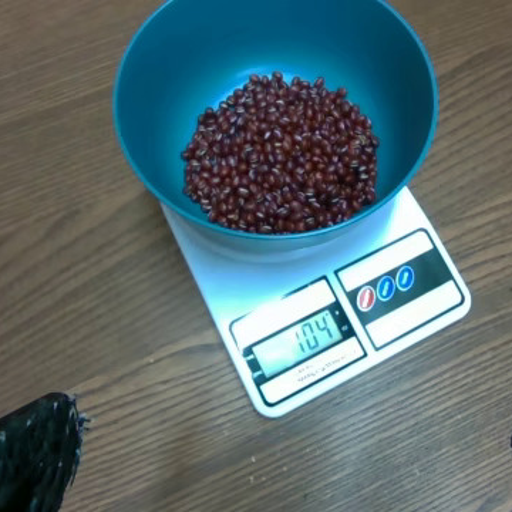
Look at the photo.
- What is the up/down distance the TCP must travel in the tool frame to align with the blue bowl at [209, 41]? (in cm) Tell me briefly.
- Around 6.6 centimetres up, I think.
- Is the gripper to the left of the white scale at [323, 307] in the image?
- yes
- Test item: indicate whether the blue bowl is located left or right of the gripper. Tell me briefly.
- Easy: left.
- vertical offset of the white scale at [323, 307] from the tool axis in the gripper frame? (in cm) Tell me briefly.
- It's 8.2 centimetres down.
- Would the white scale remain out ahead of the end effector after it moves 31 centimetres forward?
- no
